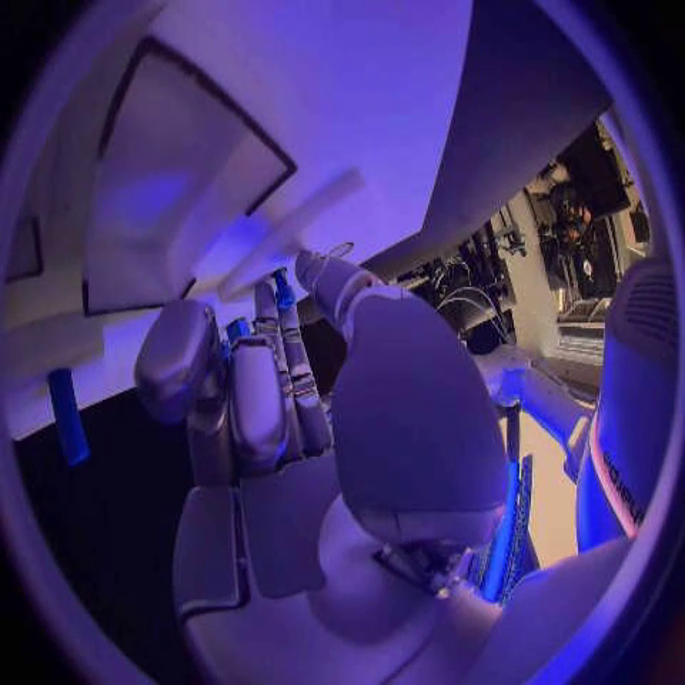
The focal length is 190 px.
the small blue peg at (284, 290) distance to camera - 0.126 m
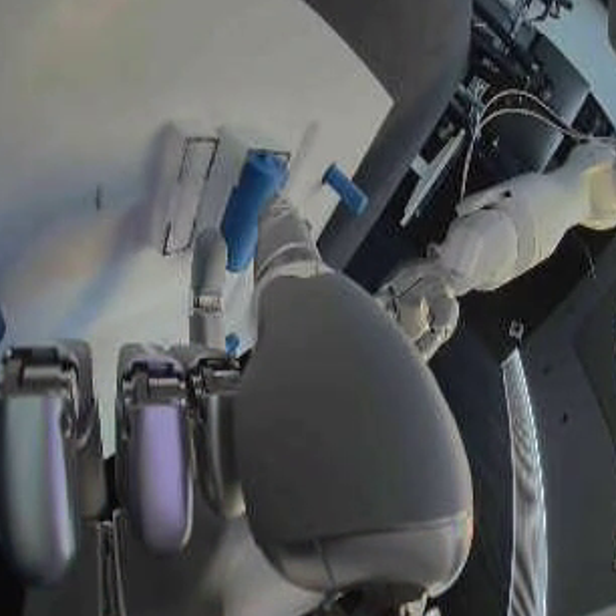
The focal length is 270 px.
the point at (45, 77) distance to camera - 0.044 m
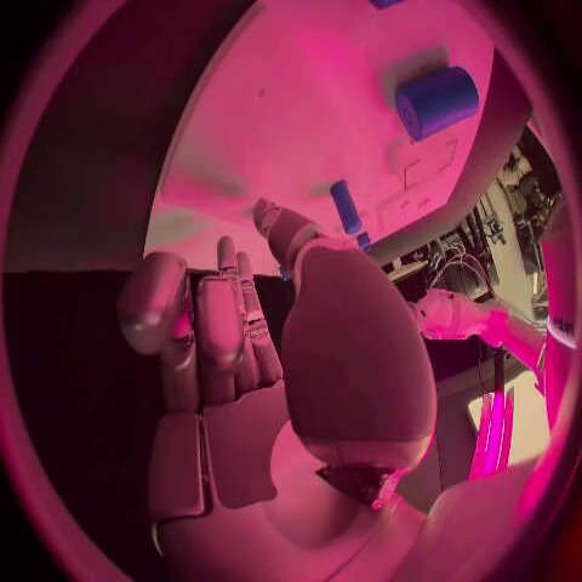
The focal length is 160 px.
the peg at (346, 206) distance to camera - 0.123 m
